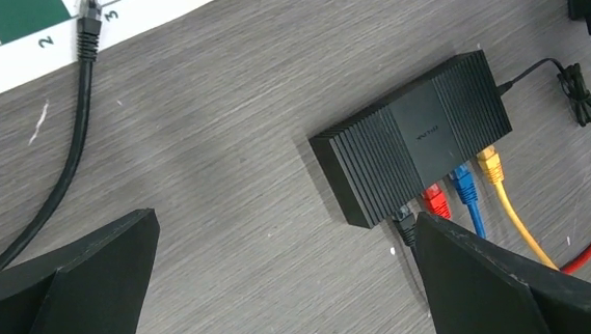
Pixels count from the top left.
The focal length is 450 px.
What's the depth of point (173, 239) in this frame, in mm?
266

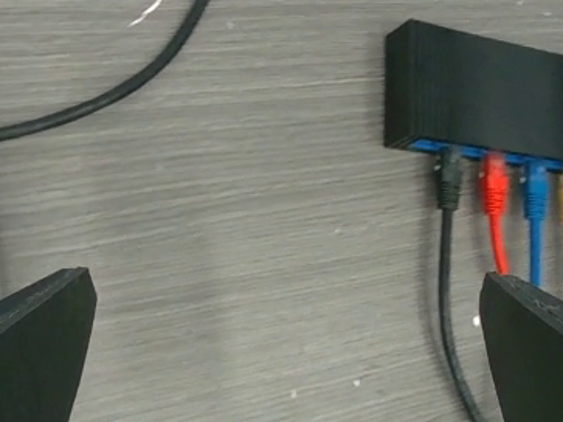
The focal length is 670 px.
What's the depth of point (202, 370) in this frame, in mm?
315

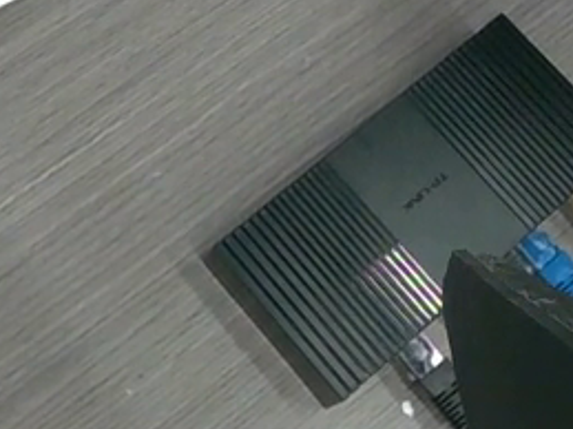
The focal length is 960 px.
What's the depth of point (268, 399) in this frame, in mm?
333

